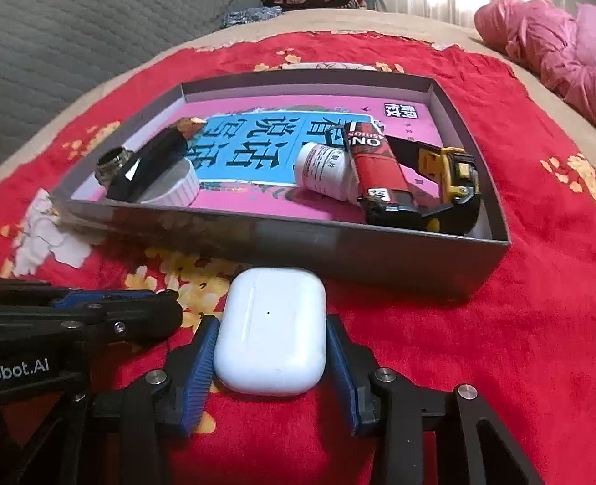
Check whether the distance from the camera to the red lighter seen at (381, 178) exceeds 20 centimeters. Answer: No.
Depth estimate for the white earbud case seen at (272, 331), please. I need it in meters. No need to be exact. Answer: 0.10 meters.
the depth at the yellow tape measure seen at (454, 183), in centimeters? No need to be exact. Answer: 11 centimeters.
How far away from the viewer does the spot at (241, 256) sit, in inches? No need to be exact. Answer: 6 inches.
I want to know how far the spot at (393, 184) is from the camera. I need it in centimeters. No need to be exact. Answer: 11 centimeters.
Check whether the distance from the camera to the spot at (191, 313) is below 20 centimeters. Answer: Yes.
